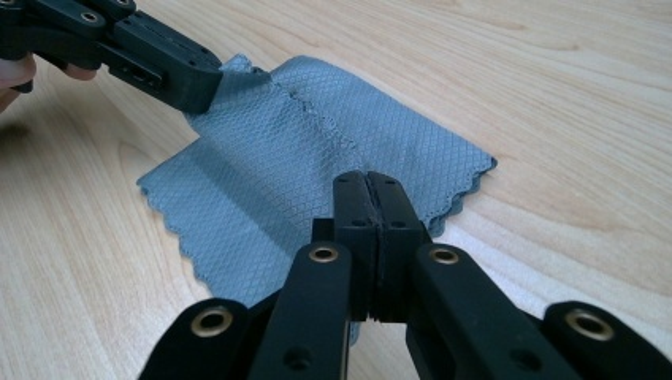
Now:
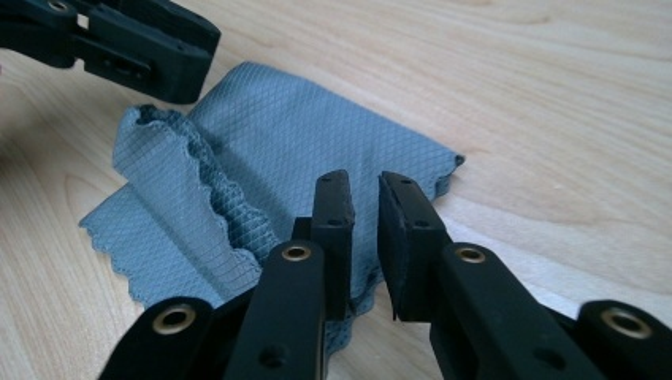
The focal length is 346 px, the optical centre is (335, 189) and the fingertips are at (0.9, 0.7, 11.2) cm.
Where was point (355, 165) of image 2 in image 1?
[400, 151]
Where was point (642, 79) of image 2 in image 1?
[661, 109]
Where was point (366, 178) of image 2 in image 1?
[409, 164]
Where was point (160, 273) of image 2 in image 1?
[209, 233]
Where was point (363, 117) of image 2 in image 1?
[407, 114]
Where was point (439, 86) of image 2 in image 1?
[473, 96]
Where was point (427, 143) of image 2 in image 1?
[466, 142]
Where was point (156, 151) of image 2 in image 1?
[218, 123]
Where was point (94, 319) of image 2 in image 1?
[143, 269]
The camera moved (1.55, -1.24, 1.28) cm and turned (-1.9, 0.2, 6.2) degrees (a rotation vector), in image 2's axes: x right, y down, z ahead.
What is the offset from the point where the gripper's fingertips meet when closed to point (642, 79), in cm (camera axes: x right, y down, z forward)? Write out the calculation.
Match in image 1: (661, 109)
Lens distortion: small
Without the rotation = (661, 109) rotated by (1.9, -0.2, -6.2) degrees = (651, 62)
Parallax in y = 62 - 79 = -17 px
Pixels from centre = 62 - 189 = -127 px
Depth = (focal length * move down - pixels from centre * move ahead) / parallax = (346 * (-1.24) - (-127) * 1.28) / (-17) = (-429.04 - (-162.56)) / (-17) = -266.48 / (-17) = 15.7 cm
Right of the camera ~ 14.1 cm
Down from the camera ~ -5.0 cm
Offset = (right, down, depth) - fingertips = (14.1, -5.0, 15.7) - (0.9, 0.7, 11.2) = (13.2, -5.7, 4.5) cm
Is that point where the fingertips would close? no
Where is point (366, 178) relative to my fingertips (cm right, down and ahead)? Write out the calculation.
Match in image 1: (409, 164)
Lens distortion: small
Without the rotation = (409, 164) rotated by (1.9, -0.2, -6.2) degrees = (404, 145)
Parallax in x = 404 - 366 = 38 px
Pixels from centre = 404 - 335 = 69 px
Depth = (focal length * move right - pixels from centre * move ahead) / parallax = (346 * 1.55 - 69 * 1.28) / 38 = (536.3 - 88.32) / 38 = 447.98 / 38 = 11.8 cm
Right of the camera = (x - centre x) * depth / focal length = (366 - 335) * 11.8 / 346 = 1.1 cm
Down from the camera = (y - centre y) * depth / focal length = (178 - 189) * 11.8 / 346 = -0.4 cm
Offset = (right, down, depth) - fingertips = (1.1, -0.4, 11.8) - (0.9, 0.7, 11.2) = (0.2, -1.1, 0.6) cm
Is that point where the fingertips would close? maybe
